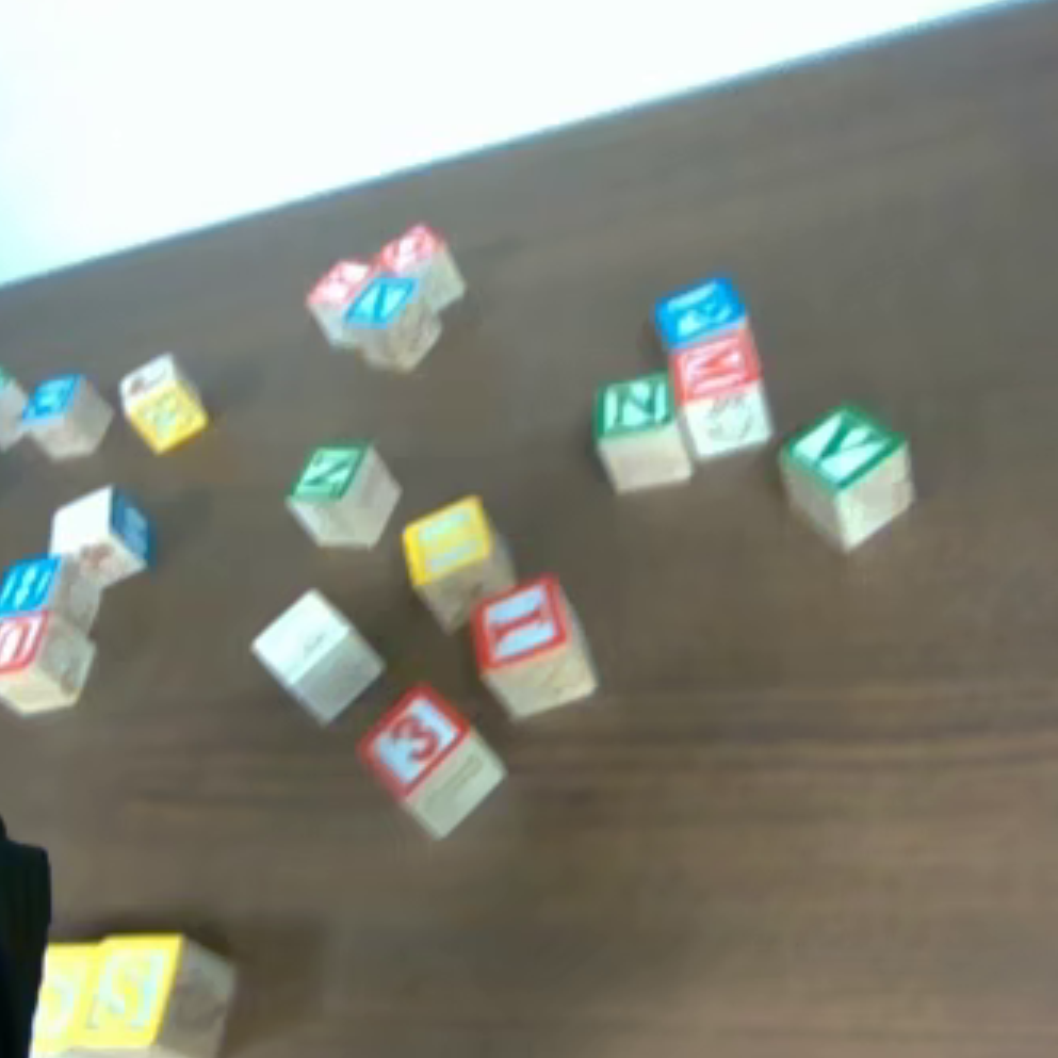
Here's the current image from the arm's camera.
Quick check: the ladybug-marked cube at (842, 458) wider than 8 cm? no
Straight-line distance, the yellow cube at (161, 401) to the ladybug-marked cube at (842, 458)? 34.2 cm
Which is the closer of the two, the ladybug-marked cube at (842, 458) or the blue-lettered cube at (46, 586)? the ladybug-marked cube
